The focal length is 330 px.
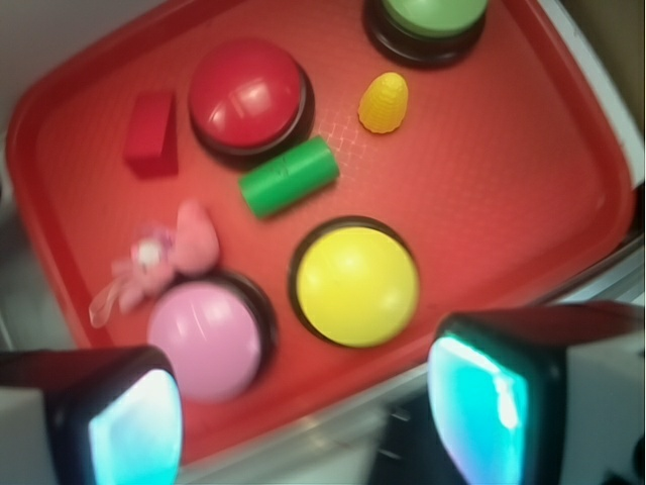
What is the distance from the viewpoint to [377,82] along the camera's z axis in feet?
0.64

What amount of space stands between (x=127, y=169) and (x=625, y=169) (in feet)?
1.18

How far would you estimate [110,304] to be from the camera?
0.750 feet

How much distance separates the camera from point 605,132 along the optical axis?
0.22 meters

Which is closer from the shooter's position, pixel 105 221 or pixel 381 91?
pixel 381 91

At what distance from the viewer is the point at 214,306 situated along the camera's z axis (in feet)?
0.66

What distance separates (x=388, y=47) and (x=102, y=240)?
0.802 feet

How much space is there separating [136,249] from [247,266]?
0.233 ft

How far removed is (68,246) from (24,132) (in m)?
0.09

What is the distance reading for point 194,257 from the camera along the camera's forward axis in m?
0.20

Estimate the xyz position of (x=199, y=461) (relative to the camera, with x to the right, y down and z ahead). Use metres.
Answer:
(-0.073, 0.146, 0.218)

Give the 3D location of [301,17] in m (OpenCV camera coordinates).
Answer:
(-0.004, -0.169, 0.237)

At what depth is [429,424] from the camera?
205 millimetres

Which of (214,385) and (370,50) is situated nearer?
(214,385)

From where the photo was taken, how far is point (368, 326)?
19.5 cm

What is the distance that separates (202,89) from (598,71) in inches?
11.88

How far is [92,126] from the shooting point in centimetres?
23.8

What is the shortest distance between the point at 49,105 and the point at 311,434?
0.31m

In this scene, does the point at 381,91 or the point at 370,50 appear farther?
the point at 370,50

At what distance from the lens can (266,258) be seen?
0.23 metres

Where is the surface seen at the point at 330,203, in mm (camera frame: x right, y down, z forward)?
(16, -30, 229)
